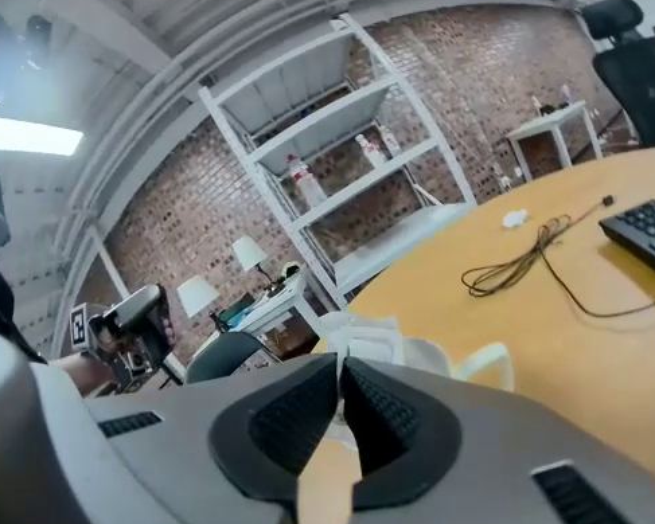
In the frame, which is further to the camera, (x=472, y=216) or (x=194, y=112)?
(x=194, y=112)

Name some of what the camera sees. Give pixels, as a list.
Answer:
- cup (421, 354)

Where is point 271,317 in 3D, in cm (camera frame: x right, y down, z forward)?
(-29.8, 29.3, 103.9)

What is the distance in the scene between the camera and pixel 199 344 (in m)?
2.060

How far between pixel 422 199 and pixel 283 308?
1.332 meters

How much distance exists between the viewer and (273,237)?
1722 millimetres

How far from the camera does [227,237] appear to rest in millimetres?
1754

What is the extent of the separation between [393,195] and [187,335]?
8.526 ft

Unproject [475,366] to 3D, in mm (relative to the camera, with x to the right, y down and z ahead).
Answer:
(86, 62, 95)

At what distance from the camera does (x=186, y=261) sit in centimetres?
184.2

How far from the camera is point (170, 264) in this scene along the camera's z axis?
1.860 metres

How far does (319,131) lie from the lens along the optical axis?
1.039 meters

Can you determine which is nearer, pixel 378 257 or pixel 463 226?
pixel 463 226

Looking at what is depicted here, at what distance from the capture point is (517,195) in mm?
388

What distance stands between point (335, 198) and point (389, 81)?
2.333 feet

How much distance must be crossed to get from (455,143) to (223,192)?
207.3cm

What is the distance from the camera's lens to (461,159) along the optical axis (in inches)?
56.44

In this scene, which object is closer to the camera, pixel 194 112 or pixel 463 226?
pixel 463 226
